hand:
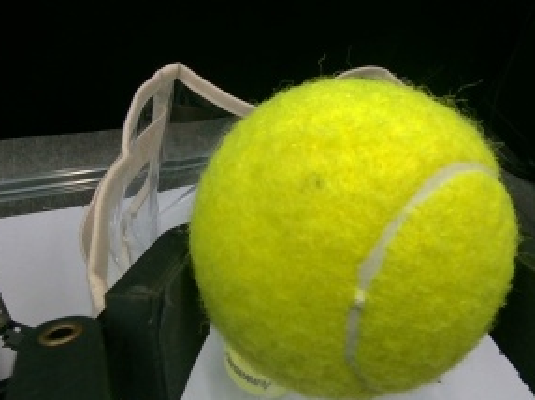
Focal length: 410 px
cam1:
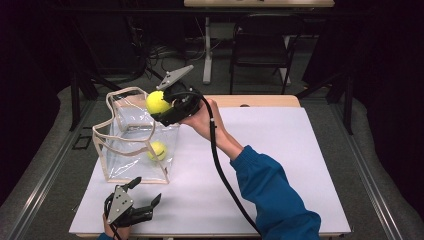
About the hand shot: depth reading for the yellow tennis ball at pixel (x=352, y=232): 1.9 inches.
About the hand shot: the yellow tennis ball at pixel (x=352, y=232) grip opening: 1.9 inches.
